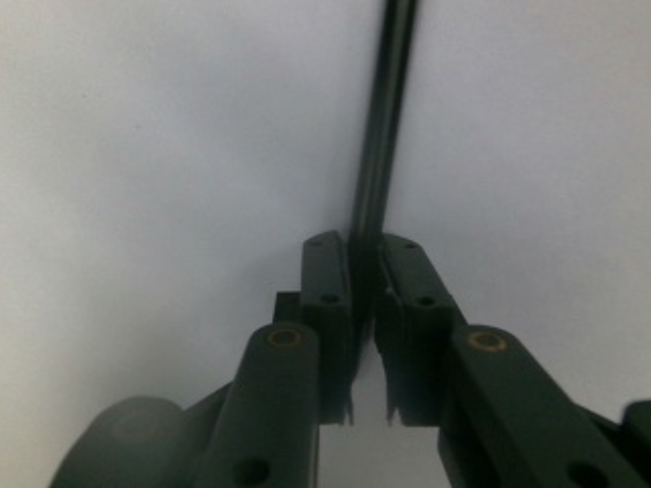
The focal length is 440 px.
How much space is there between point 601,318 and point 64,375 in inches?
5.59

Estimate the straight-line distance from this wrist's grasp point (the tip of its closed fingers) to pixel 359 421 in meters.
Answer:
0.04

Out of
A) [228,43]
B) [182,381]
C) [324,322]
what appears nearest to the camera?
[324,322]

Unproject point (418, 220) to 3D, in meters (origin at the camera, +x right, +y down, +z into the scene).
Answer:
(0.022, -0.006, 0.106)

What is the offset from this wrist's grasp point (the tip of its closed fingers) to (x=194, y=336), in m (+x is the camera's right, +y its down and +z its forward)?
(-0.041, 0.018, 0.002)

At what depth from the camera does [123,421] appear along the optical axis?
0.06 m

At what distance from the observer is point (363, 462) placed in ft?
0.41

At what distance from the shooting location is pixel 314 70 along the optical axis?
97 mm

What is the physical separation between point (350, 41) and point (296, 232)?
0.146ft

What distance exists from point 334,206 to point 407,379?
1.77 inches

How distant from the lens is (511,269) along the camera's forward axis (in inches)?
4.28

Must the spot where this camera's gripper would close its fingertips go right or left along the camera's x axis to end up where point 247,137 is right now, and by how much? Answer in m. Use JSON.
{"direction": "left", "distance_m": 0.025}

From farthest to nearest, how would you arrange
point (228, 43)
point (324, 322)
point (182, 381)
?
point (182, 381) > point (228, 43) > point (324, 322)

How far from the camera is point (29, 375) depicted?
119 millimetres

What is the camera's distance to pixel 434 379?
0.07 meters

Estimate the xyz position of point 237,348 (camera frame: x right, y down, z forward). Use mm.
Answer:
(-23, 28, 116)

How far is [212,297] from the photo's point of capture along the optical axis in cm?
11.2

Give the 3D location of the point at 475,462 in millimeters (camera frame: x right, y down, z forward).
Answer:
(21, 31, 62)

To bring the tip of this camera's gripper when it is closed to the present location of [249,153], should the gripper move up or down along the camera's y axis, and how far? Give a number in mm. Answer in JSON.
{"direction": "up", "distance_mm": 27}

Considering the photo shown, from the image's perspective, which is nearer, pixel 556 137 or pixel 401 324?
pixel 401 324

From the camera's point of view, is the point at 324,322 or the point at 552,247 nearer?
the point at 324,322

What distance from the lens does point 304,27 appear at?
95 mm

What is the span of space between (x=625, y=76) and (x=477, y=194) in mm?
40

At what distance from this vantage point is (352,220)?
101mm

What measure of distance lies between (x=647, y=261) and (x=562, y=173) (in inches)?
1.24

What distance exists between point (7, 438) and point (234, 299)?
0.266 ft

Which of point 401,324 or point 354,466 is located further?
point 354,466
